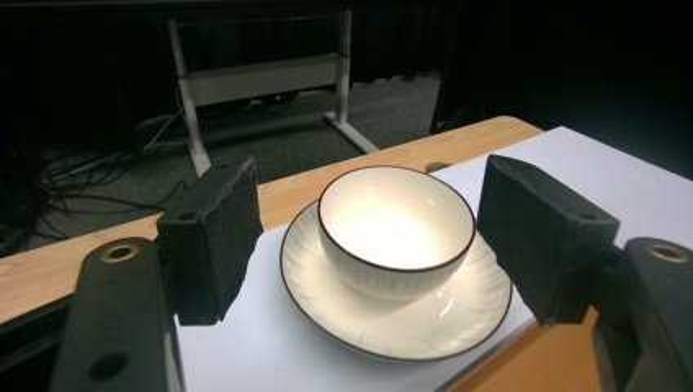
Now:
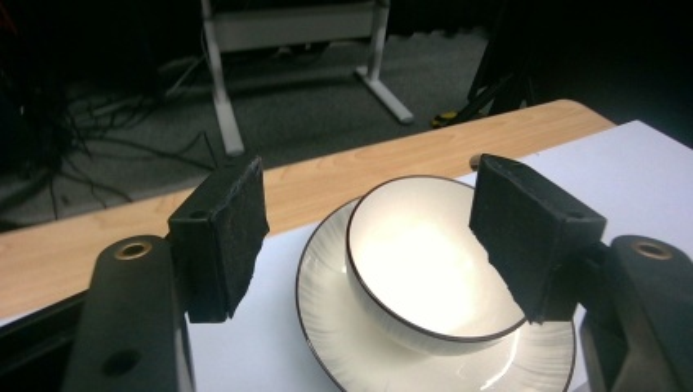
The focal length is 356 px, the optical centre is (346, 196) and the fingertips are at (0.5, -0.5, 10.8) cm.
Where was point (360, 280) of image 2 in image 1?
[340, 247]
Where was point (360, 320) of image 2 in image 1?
[338, 288]
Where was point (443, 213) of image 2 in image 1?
[401, 194]
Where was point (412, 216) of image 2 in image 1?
[376, 198]
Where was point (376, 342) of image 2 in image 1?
[354, 304]
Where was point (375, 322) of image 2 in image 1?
[354, 281]
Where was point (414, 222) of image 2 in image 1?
[378, 207]
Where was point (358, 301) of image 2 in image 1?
[338, 268]
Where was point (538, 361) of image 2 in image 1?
[479, 300]
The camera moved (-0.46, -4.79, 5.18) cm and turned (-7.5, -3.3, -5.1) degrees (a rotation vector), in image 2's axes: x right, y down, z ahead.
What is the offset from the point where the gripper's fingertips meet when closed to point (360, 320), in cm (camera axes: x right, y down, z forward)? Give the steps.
In image 1: (338, 288)
Lens distortion: small
Corrected for the turn = (338, 288) rotated by (7.5, 3.3, 5.1) degrees = (353, 240)
Disparity in y = 240 - 320 = -80 px
Pixels from centre = 240 - 196 = 44 px
Depth = (focal length × move down - pixels from centre × move ahead) / disparity = (356 × (-4.79) - 44 × 5.18) / (-80) = (-1705.24 - 227.92) / (-80) = -1933.16 / (-80) = 24.2 cm
Right of the camera = (x - centre x) × depth / focal length = (360 - 346) × 24.2 / 356 = 1.0 cm
Down from the camera = (y - centre y) × depth / focal length = (320 - 196) × 24.2 / 356 = 8.4 cm
Offset = (right, down, depth) - fingertips = (1.0, 8.4, 24.2) - (0.5, -0.5, 10.8) = (0.5, 8.9, 13.4) cm
Would the fingertips close on that exact spot? no
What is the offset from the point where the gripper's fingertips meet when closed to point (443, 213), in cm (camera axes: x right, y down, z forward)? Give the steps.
In image 1: (401, 194)
Lens distortion: small
Corrected for the turn = (401, 194) rotated by (7.5, 3.3, 5.1) degrees = (425, 153)
Disparity in y = 153 - 213 = -60 px
Pixels from centre = 153 - 196 = -43 px
Depth = (focal length × move down - pixels from centre × move ahead) / disparity = (356 × (-4.79) - (-43) × 5.18) / (-60) = (-1705.24 - (-222.74)) / (-60) = -1482.5 / (-60) = 24.7 cm
Right of the camera = (x - centre x) × depth / focal length = (443 - 346) × 24.7 / 356 = 6.7 cm
Down from the camera = (y - centre y) × depth / focal length = (213 - 196) × 24.7 / 356 = 1.2 cm
Offset = (right, down, depth) - fingertips = (6.7, 1.2, 24.7) - (0.5, -0.5, 10.8) = (6.2, 1.7, 13.9) cm
Would the fingertips close on that exact spot? no
